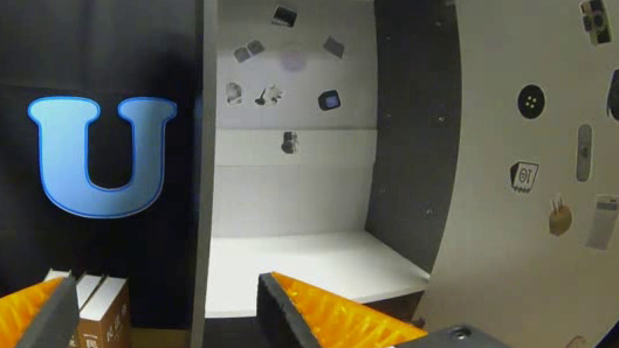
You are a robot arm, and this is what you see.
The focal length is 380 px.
> What is the depth value of point (218, 258)? Measure in inches. Roughly is fine.
25 inches
> Would you say point (172, 175) is behind point (108, 46), depth-wise, from the camera's view?
yep
> Estimate how far from the lens point (111, 341) is. Measure in inches. Roughly is fine.
20 inches
> What's the range from the camera to the dark grey cabinet seen at (318, 146)? Measure in inches. Roughly is fine.
30 inches
> Check whether the distance from the camera to point (108, 257) is below 70 inches.
yep
> Camera-to-point (398, 4) range? Measure in inches. Roughly is fine.
26 inches
> If you measured straight from the dark grey cabinet seen at (318, 146) to point (111, 341) with a ruler, what would you get? Measure in inches. Roughly is fine.
22 inches
